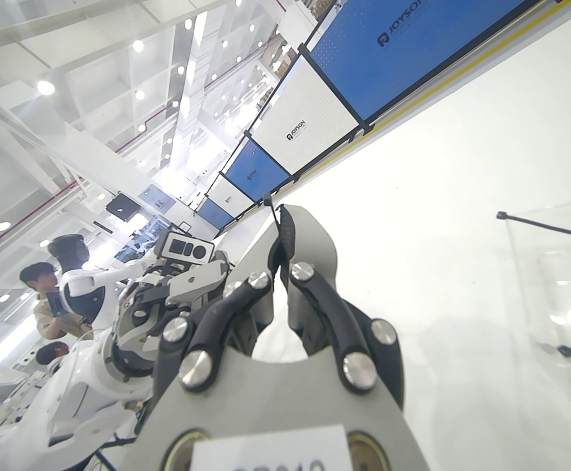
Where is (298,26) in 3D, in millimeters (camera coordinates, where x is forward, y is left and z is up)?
(6217, -424, 6523)

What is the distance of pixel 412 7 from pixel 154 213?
5906mm

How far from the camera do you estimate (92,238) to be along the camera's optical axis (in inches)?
243.04

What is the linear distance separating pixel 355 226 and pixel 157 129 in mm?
8089

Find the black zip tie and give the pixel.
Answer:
[268, 200]

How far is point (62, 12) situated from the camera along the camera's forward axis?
406.9 centimetres

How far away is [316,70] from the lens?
80.13 inches

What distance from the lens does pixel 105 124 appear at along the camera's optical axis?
5.770 metres

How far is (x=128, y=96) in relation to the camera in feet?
18.989

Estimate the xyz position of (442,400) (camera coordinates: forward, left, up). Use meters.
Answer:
(0.148, -0.105, -0.109)

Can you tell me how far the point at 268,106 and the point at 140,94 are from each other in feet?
19.050

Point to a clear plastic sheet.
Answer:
[546, 279]

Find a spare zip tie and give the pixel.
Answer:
(536, 224)

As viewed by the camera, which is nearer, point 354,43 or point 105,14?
point 354,43

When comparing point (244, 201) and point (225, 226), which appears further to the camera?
point (225, 226)

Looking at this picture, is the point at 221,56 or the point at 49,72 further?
the point at 221,56

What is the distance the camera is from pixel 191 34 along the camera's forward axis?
19.300ft

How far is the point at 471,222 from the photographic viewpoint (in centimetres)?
20.7

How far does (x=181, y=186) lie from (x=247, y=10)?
5.956m

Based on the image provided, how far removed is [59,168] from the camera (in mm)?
5846
